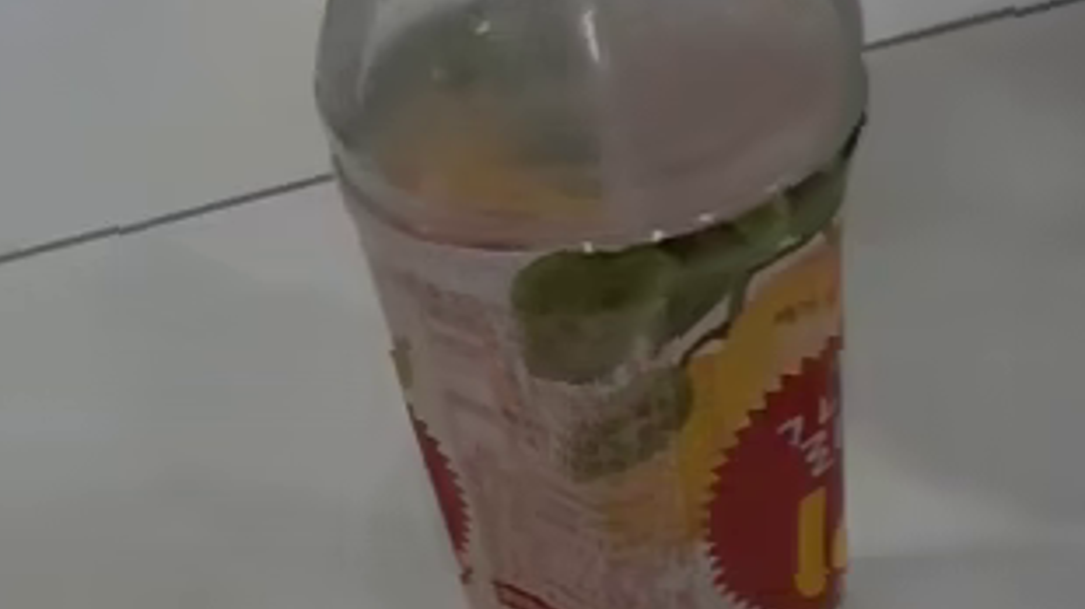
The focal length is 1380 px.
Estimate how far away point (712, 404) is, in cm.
17.4
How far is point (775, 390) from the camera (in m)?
0.177
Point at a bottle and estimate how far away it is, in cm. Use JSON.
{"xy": [589, 106], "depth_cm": 14.8}
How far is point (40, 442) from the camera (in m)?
0.360
